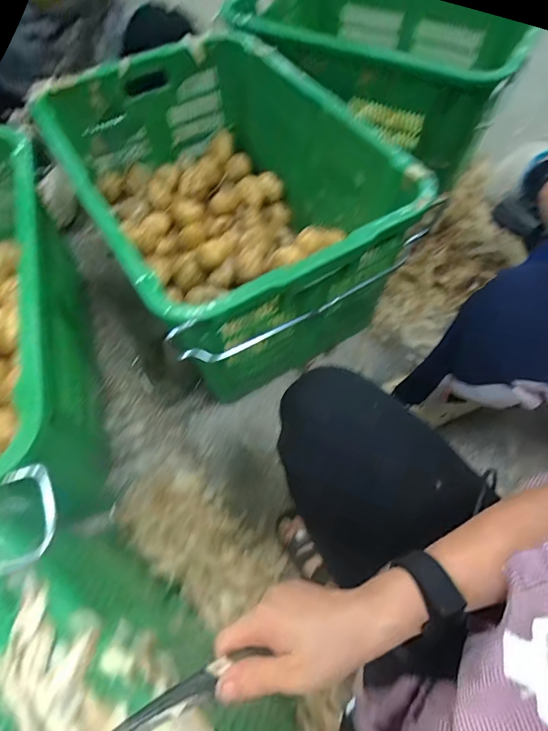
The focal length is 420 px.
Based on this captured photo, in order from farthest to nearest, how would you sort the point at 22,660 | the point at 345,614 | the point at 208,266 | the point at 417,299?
the point at 417,299 > the point at 208,266 > the point at 22,660 > the point at 345,614

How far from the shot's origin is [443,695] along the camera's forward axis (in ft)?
1.070

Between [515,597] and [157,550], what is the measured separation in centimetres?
56.9

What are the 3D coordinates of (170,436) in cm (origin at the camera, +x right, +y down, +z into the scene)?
(-19.9, 13.7, 80.6)

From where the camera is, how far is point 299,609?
0.304 metres

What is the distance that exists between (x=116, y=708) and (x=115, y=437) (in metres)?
0.535

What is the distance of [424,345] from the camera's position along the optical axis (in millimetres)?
921

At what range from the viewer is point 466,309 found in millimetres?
559

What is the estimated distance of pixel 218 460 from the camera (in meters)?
0.801

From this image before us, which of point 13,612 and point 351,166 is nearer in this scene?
point 13,612

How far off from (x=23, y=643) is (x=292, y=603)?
235 millimetres

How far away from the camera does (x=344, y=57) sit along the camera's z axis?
76.0cm

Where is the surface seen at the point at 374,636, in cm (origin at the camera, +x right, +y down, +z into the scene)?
(7.1, 19.0, 29.5)

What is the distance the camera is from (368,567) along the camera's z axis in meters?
0.495

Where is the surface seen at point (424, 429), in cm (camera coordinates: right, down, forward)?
(16.0, 6.8, 44.6)

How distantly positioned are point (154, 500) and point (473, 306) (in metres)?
0.608

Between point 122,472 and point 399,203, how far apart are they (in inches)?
27.51

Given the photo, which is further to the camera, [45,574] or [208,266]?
[208,266]

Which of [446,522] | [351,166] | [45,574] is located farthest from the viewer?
[351,166]

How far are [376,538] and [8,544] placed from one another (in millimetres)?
377

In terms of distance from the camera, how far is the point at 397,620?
0.983 feet

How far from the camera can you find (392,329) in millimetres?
964

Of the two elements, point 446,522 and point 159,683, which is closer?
point 159,683
